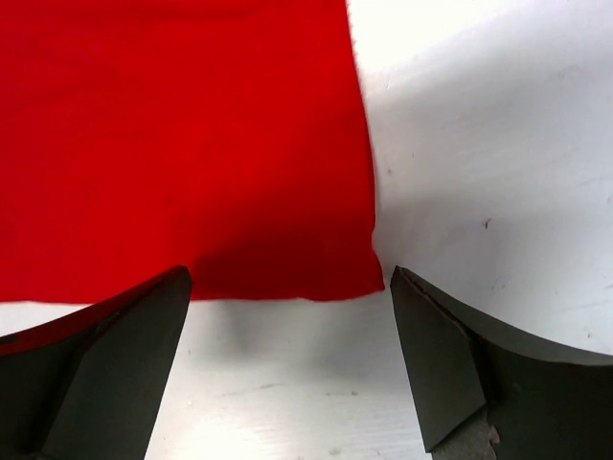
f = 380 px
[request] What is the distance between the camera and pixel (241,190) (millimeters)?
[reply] 143 mm
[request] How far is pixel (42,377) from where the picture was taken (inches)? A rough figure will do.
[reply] 3 in
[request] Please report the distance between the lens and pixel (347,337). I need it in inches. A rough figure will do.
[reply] 6 in
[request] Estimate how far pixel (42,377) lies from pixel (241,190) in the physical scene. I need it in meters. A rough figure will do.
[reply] 0.09 m
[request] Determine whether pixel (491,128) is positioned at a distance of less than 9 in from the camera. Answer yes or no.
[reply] yes
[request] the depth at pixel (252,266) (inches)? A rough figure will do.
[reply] 6 in
